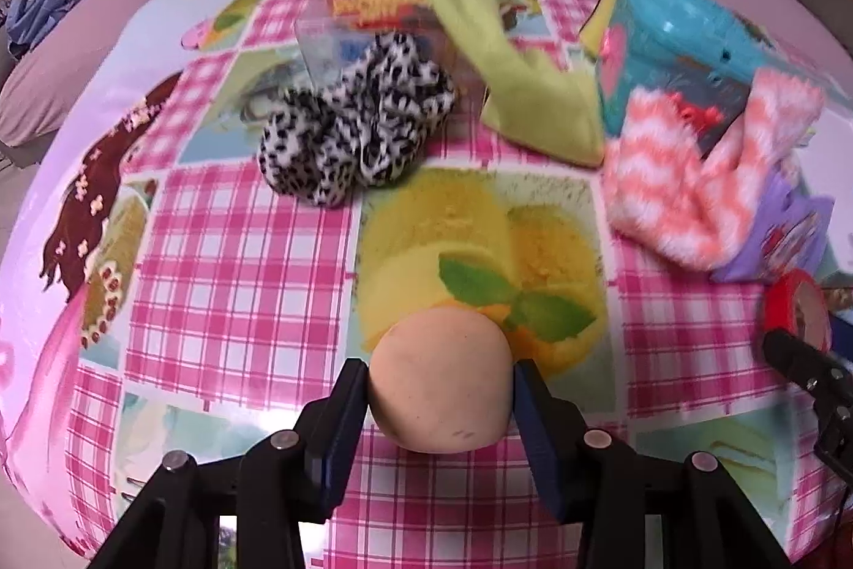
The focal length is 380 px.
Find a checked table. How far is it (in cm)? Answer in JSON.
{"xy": [242, 255], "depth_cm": 16.4}
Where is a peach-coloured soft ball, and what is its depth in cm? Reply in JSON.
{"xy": [441, 381], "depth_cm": 10.6}
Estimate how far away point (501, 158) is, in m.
0.183
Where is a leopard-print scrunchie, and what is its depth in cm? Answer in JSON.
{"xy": [354, 131], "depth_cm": 15.5}
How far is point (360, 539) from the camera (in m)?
0.118
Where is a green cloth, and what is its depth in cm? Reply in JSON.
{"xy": [523, 84], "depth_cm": 14.0}
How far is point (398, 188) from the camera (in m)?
0.175
